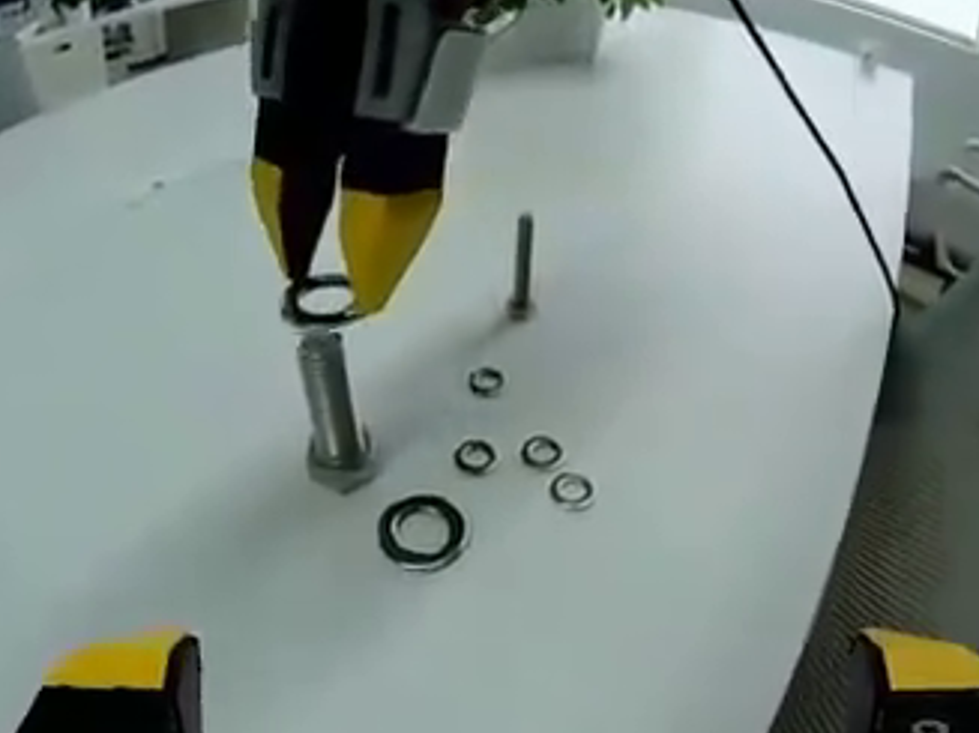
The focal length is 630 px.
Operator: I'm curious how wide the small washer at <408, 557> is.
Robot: 3.5cm
